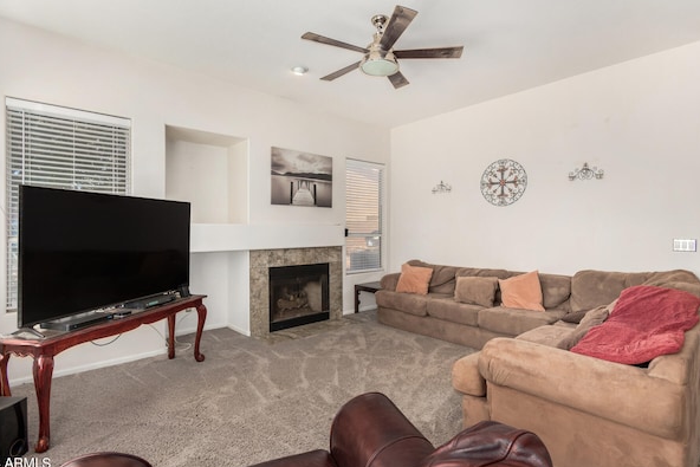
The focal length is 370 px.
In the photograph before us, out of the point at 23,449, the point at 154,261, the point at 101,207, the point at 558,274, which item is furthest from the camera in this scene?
the point at 558,274

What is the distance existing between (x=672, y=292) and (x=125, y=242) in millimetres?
3922

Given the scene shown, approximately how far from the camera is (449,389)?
9.77 ft

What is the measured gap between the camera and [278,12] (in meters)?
2.88

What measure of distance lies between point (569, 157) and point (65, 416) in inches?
203

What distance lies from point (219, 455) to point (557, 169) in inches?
169

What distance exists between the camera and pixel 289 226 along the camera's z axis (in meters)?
4.77

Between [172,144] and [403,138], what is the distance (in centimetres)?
341

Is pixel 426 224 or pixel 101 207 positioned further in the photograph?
pixel 426 224

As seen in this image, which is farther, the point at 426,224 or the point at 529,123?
the point at 426,224

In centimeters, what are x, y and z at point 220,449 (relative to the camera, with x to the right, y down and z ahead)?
(-76, 128, 218)

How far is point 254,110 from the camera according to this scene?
4.53m

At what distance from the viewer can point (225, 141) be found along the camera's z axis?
4.59 m

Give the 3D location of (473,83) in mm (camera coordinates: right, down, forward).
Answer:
(1407, -1712, 4244)

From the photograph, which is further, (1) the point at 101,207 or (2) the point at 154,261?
(2) the point at 154,261

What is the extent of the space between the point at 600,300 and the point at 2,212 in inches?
212

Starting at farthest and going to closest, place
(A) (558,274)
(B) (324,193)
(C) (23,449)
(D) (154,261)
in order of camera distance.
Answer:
(B) (324,193)
(A) (558,274)
(D) (154,261)
(C) (23,449)

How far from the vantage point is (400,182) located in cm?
604

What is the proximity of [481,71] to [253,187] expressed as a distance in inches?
113

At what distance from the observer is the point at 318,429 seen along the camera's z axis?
240cm

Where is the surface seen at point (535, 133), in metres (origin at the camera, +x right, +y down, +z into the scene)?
(2.20, -1.20, 4.44)

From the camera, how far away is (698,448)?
6.55ft

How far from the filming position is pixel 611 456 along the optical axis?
5.64ft
